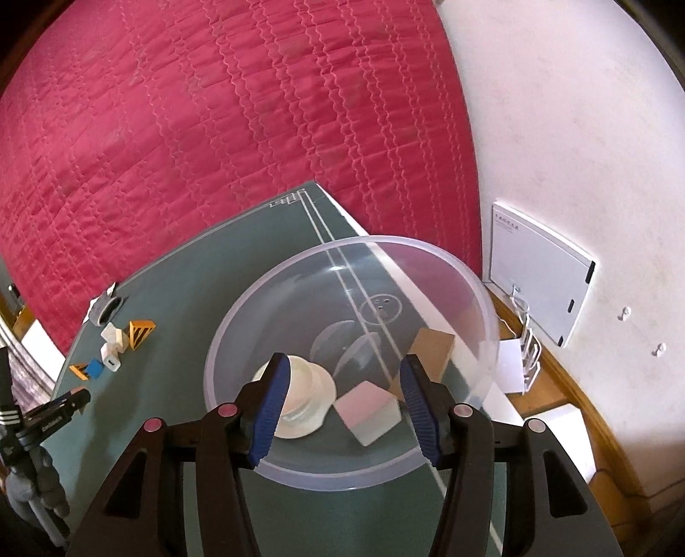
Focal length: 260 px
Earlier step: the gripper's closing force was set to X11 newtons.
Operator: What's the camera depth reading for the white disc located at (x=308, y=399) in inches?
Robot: 6.3
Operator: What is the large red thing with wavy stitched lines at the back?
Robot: A quilted cloth
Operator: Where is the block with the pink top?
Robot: It is inside the clear plastic bowl.
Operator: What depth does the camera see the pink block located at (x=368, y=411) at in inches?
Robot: 5.2
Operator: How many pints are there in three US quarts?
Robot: There are six US pints in three US quarts.
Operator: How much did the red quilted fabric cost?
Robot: The photo doesn't show its price, so I can't tell.
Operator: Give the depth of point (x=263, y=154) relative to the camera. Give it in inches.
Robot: 21.4
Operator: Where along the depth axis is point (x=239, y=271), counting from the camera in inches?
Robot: 14.5
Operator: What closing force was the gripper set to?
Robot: X11 newtons
